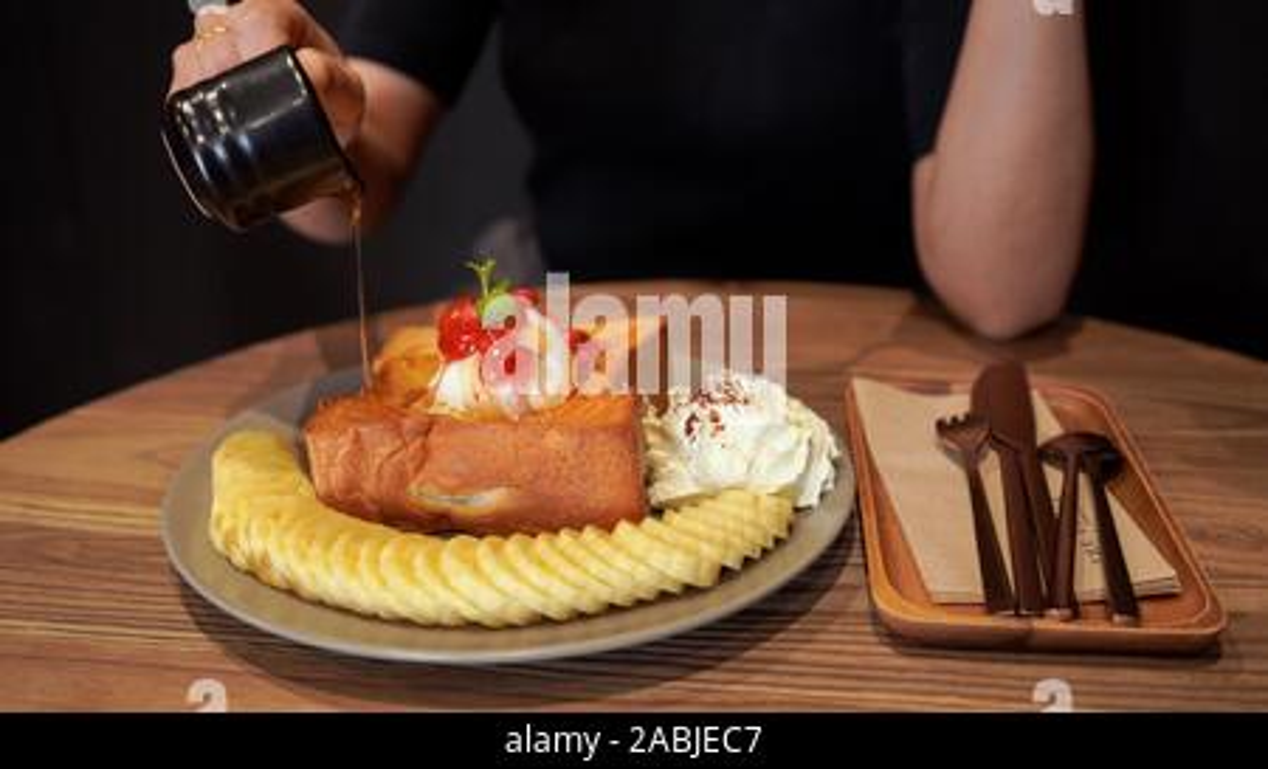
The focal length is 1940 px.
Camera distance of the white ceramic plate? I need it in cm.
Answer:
70.4
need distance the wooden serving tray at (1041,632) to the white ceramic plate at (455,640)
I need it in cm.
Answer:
21.5
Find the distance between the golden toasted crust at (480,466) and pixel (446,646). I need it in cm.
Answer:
9.3
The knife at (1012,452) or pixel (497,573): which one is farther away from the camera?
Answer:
knife at (1012,452)
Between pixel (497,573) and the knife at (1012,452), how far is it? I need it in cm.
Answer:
24.4
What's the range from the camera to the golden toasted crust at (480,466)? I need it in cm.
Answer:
76.8
